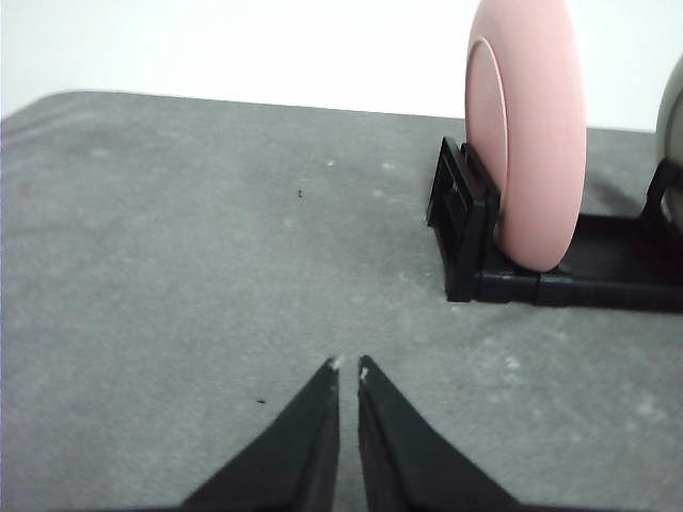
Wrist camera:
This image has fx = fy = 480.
Question: How far should the hand move laterally to line up with the black rack at 622,261, in mm? Positive means right.
Answer: 222

Question: how far till the fingertips are even with the black rack at 622,261
(in mm)
Answer: 267

